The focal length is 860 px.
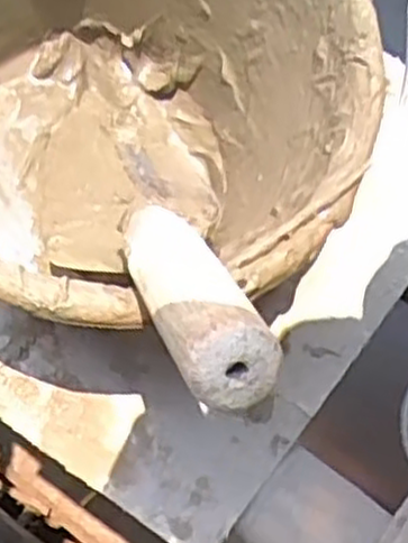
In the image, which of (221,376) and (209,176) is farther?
(209,176)

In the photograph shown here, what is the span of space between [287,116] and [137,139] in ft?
0.30

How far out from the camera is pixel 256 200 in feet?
1.56

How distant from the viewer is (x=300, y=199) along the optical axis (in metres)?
0.41

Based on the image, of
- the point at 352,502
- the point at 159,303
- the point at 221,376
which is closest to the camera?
the point at 221,376

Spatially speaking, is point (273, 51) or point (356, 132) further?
point (273, 51)

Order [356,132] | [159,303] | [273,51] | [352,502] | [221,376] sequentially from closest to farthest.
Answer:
[221,376]
[159,303]
[356,132]
[273,51]
[352,502]

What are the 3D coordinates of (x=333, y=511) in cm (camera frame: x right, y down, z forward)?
(7.9, 14.6, 51.8)

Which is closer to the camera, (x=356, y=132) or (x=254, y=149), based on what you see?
(x=356, y=132)

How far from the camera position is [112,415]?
0.51 meters

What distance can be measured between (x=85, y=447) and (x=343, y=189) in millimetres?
227

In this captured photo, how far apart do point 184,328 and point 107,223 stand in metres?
0.18

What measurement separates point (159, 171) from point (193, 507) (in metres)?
0.20

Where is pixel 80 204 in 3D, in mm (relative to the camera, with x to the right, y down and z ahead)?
(-67, -36, 470)

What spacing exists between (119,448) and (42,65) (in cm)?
23.4

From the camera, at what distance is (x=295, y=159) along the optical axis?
1.480 ft

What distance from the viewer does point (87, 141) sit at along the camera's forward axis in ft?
1.69

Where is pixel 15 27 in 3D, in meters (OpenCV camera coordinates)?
(-0.110, -0.141, 0.515)

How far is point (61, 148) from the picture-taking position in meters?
0.52

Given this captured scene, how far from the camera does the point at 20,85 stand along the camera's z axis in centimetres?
53.1

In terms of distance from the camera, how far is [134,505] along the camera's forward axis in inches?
19.89

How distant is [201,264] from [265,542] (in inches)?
9.90

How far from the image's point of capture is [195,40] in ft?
1.69
